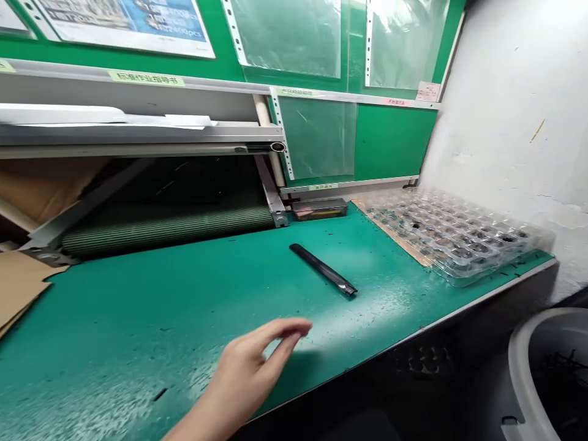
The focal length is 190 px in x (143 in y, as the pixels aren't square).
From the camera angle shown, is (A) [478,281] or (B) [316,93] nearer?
(A) [478,281]

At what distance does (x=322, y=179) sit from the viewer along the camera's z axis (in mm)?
1036

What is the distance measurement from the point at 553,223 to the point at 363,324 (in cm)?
61.1

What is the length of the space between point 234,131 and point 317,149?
24.0cm

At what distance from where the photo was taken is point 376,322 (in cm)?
32.2

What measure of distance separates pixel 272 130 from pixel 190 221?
0.382m

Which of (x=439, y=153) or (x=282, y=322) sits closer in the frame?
(x=282, y=322)

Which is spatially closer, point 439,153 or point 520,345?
point 520,345

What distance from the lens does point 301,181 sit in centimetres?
98.0

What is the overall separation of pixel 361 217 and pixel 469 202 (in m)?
0.407

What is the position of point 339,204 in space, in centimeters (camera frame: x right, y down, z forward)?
(15.8, -7.5, 68.3)

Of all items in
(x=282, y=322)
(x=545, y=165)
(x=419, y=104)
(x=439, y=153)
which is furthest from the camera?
(x=439, y=153)

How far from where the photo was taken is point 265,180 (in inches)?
31.27

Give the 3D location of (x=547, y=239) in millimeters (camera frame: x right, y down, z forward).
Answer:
(705, 76, 358)

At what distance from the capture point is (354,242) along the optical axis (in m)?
0.540

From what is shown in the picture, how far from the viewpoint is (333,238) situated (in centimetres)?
58.1

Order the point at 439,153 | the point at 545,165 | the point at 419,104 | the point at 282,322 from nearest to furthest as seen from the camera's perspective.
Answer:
the point at 282,322
the point at 545,165
the point at 419,104
the point at 439,153

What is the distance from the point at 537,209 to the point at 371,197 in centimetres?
50.3

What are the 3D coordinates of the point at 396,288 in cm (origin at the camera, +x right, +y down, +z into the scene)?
(21.5, 19.6, 37.5)

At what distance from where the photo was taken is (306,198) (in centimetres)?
74.8

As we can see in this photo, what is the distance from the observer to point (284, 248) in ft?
1.881

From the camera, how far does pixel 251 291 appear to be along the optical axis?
455 millimetres

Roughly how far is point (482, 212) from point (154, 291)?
34.79 inches
